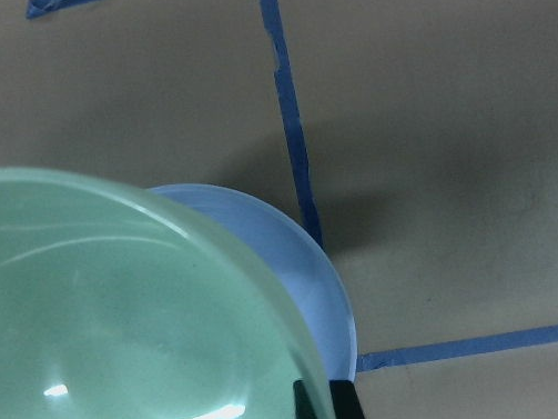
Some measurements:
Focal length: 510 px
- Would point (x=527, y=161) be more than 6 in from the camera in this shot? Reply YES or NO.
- YES
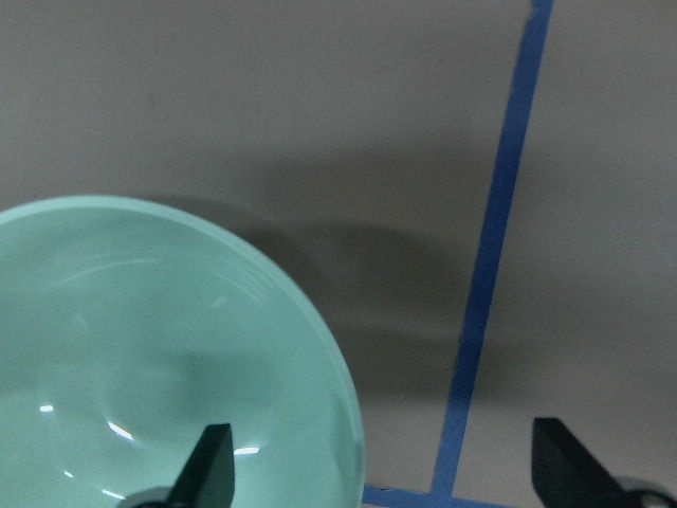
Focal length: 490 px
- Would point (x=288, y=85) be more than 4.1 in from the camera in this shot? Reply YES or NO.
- YES
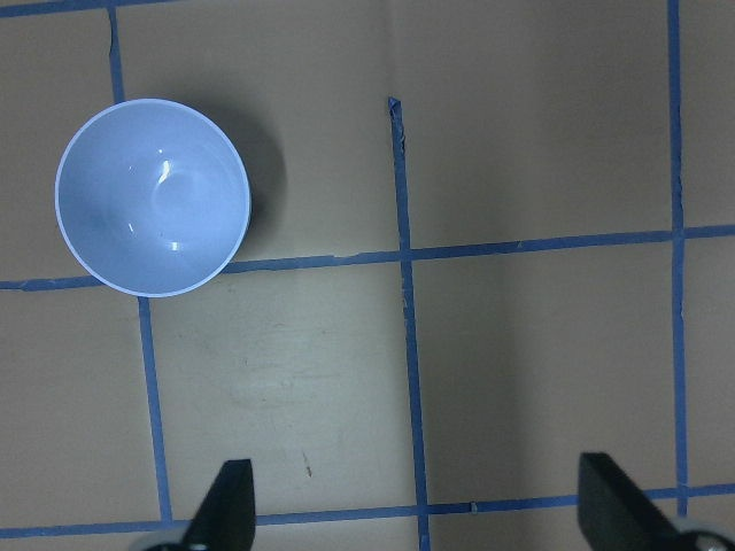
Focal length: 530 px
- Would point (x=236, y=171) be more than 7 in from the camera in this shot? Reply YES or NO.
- YES
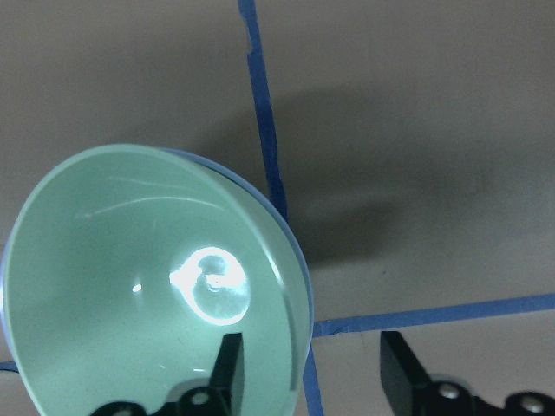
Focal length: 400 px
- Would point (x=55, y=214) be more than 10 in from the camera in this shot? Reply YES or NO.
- NO
